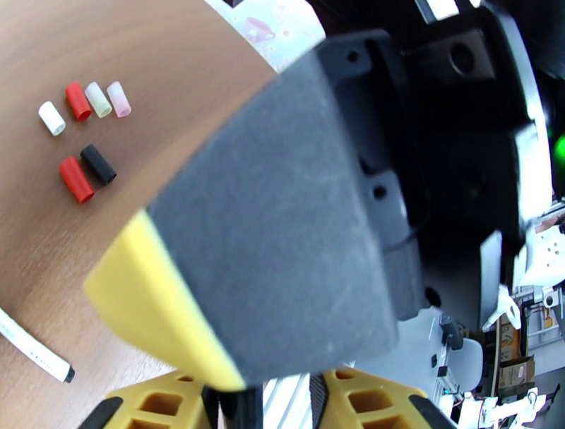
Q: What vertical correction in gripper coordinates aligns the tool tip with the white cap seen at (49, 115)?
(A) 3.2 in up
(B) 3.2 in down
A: (A)
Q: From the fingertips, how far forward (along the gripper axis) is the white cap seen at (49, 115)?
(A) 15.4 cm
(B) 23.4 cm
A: (A)
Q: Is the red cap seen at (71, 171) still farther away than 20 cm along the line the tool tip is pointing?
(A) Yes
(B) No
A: (B)
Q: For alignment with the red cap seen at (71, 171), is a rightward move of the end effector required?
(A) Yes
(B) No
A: (B)
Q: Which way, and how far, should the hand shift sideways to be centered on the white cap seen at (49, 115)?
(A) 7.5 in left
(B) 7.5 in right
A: (A)
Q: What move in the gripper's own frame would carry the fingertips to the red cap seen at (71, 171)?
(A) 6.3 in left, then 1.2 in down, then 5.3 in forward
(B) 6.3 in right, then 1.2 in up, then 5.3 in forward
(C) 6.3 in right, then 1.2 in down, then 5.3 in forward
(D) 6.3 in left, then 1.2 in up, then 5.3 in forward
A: (D)
